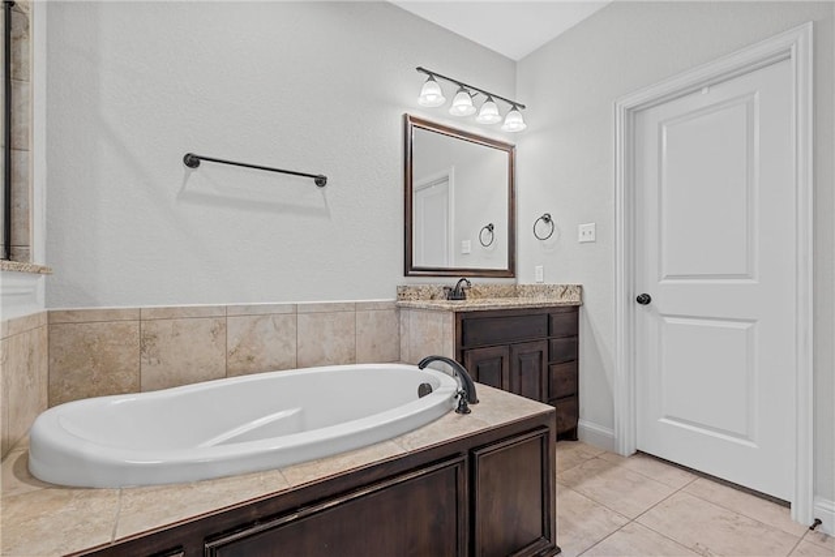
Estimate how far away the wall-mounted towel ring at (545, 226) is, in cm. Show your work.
Edge pixels: (543, 213), (543, 241)
Real size ≈ 18.7 cm
Size in pixels = 241 - 213 = 28 px
Focal length ≈ 400 px
Distance from the camera = focal length × real size / size in pixels = 400 × 18.7 / 28 = 267.1 cm
